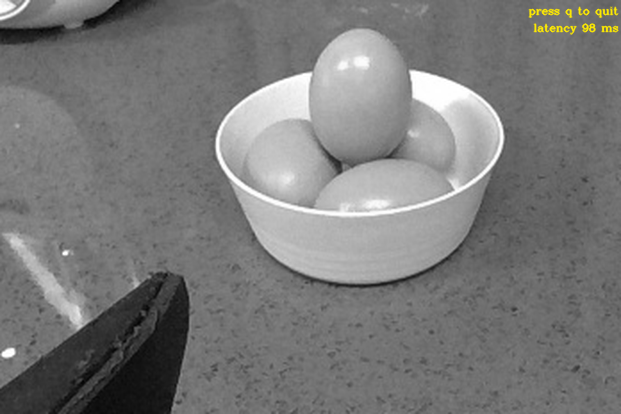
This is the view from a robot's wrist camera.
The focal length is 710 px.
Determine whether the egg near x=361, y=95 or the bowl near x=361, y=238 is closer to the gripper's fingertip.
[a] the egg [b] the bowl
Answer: b
